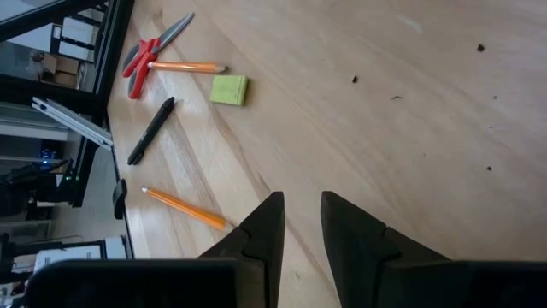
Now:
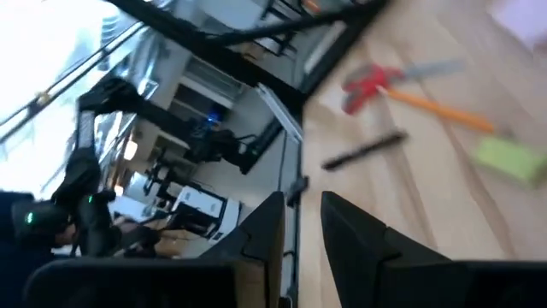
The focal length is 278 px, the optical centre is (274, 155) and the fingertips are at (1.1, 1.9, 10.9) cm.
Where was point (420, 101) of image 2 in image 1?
[177, 63]
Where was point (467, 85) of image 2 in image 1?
[200, 36]
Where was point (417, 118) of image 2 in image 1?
[179, 81]
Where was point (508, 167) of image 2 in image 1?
[229, 98]
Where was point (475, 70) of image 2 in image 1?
[202, 20]
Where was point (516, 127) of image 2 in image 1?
[230, 62]
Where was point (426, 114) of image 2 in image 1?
[183, 75]
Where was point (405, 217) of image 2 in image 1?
[193, 183]
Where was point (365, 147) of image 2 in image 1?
[151, 127]
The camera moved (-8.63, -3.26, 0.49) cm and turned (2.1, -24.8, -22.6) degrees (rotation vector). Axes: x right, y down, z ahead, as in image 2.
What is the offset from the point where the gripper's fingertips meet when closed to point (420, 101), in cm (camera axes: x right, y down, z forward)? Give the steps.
In image 1: (177, 63)
Lens distortion: small
Corrected for the turn = (177, 63) rotated by (-2.1, 24.8, 22.6) degrees = (337, 70)
Disparity in x = 337 - 420 = -83 px
Pixels from centre = 337 - 274 = 63 px
Depth = (focal length × move right - pixels from centre × move ahead) / disparity = (278 × (-8.63) - 63 × 0.49) / (-83) = (-2399.14 - 30.87) / (-83) = -2430.01 / (-83) = 29.3 cm
Right of the camera ≈ 15.6 cm
Down from the camera ≈ -5.8 cm
From the fingertips = (right, down, depth) - fingertips = (15.6, -5.8, 29.3) - (1.1, 1.9, 10.9) = (14.5, -7.7, 18.4) cm
Would closing now pinch that exact spot? no
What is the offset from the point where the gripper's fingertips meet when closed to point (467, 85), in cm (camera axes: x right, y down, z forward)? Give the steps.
In image 1: (200, 36)
Lens distortion: small
Corrected for the turn = (200, 36) rotated by (-2.1, 24.8, 22.6) degrees = (369, 51)
Disparity in x = 369 - 467 = -98 px
Pixels from centre = 369 - 274 = 95 px
Depth = (focal length × move right - pixels from centre × move ahead) / disparity = (278 × (-8.63) - 95 × 0.49) / (-98) = (-2399.14 - 46.55) / (-98) = -2445.69 / (-98) = 25.0 cm
Right of the camera ≈ 17.5 cm
Down from the camera ≈ -6.5 cm
From the fingertips = (right, down, depth) - fingertips = (17.5, -6.5, 25.0) - (1.1, 1.9, 10.9) = (16.4, -8.4, 14.1) cm
Would closing now pinch that exact spot? no
